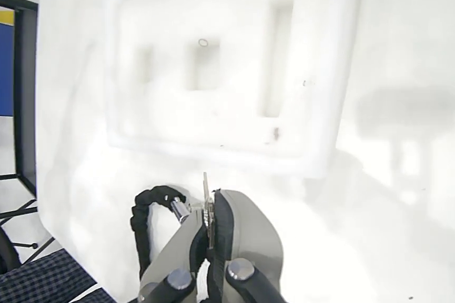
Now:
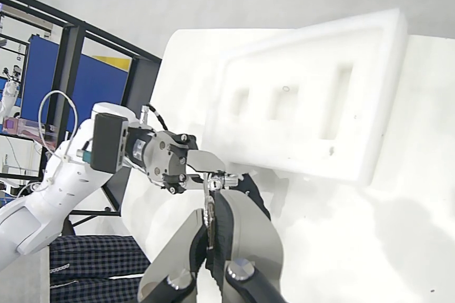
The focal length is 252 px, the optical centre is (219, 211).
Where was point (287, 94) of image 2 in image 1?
[206, 51]
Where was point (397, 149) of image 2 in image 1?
[362, 124]
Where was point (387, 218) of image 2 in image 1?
[354, 215]
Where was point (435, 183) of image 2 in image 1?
[412, 168]
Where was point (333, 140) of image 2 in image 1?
[277, 118]
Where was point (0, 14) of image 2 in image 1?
out of view
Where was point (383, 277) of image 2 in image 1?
[353, 285]
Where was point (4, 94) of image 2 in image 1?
out of view
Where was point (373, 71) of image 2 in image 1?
[323, 9]
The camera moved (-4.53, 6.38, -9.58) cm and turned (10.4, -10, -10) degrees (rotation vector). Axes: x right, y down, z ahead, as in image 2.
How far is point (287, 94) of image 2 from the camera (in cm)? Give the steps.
In image 1: (206, 51)
Lens distortion: too large to triangulate
Depth ≈ 39.3 cm
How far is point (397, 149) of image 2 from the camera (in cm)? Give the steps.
In image 1: (362, 124)
Lens distortion: too large to triangulate
Depth ≈ 30.2 cm
